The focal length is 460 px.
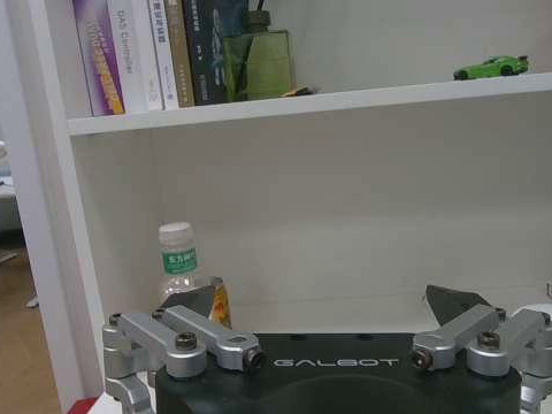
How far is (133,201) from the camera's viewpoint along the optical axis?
26.93 inches

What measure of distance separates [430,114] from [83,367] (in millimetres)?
784

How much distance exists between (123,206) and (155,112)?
0.193 m

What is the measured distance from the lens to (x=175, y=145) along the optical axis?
2.500ft

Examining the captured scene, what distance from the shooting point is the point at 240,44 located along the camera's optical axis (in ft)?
1.956

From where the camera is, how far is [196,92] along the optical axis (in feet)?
1.812

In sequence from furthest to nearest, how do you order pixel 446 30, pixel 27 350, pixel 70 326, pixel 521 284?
pixel 27 350 → pixel 70 326 → pixel 521 284 → pixel 446 30

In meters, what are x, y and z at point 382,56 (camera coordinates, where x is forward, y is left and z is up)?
(0.693, -0.167, 0.235)

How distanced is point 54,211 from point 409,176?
0.621 metres

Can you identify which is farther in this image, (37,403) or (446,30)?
(37,403)

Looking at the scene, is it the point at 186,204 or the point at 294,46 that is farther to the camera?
the point at 186,204

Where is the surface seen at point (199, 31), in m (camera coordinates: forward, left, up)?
(0.535, 0.091, 0.209)

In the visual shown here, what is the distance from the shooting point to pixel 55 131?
20.69 inches

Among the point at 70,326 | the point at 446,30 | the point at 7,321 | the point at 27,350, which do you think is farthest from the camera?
the point at 7,321

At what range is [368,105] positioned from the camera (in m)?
0.483

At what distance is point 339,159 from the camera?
73.7cm

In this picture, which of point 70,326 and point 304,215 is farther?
point 70,326

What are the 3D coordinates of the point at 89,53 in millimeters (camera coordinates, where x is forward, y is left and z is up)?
(562, 230, 190)

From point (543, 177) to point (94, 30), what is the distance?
692 mm

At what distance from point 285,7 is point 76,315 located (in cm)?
66.5

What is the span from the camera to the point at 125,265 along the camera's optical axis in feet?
2.119

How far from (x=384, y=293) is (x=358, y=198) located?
17.6cm

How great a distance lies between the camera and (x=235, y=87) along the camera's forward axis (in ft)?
2.006
